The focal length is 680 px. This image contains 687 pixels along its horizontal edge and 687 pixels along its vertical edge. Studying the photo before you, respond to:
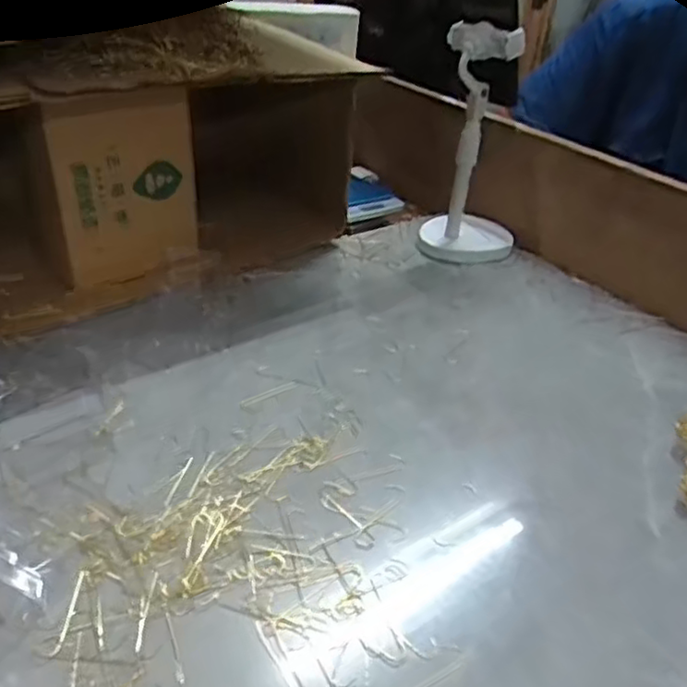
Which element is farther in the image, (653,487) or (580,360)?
(580,360)

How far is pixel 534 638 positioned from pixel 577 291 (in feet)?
1.711

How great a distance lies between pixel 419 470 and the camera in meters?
0.527

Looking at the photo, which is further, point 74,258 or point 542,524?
point 74,258

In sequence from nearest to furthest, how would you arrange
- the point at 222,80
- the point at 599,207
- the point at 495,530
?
the point at 495,530 < the point at 222,80 < the point at 599,207

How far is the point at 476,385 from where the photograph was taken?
632 mm

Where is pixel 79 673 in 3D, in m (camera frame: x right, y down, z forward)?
(-0.145, 0.182, 0.372)

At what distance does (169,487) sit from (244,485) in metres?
0.054

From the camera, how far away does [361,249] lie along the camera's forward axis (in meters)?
0.884

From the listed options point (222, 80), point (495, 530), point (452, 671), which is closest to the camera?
point (452, 671)

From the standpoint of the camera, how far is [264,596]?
42.0 centimetres

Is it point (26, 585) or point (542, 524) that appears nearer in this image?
point (26, 585)

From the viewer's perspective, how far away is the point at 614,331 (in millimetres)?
742

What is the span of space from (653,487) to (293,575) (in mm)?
298

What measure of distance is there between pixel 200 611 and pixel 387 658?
115mm

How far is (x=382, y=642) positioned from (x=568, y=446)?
0.253 m

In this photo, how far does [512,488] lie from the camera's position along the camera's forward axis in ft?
1.669

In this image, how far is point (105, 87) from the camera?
55.3 centimetres

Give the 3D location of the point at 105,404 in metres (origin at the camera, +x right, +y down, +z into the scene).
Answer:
(-0.200, 0.052, 0.569)

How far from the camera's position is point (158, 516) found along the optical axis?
1.546 feet

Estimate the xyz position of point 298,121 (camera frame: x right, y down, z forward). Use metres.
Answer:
(-0.058, -0.285, 0.869)

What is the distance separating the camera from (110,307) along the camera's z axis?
69.8cm

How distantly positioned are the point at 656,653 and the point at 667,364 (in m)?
0.352
